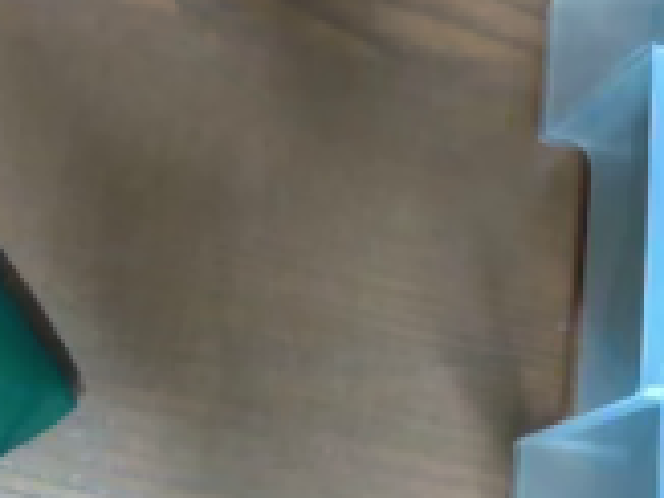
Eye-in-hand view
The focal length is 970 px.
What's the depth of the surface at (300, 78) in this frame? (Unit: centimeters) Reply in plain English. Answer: The surface at (300, 78) lies at roughly 33.2 cm from the camera.
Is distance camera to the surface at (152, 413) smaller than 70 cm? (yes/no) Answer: Yes
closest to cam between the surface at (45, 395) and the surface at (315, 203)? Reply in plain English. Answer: Between the surface at (45, 395) and the surface at (315, 203), the one closer to the camera is the surface at (45, 395).
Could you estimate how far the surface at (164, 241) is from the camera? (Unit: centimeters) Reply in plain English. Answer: The distance from the camera to the surface at (164, 241) comes out to 31.1 cm.
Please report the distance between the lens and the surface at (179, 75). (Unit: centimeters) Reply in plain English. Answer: The distance from the camera to the surface at (179, 75) is 32.4 cm.
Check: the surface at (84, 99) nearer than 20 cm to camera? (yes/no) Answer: No
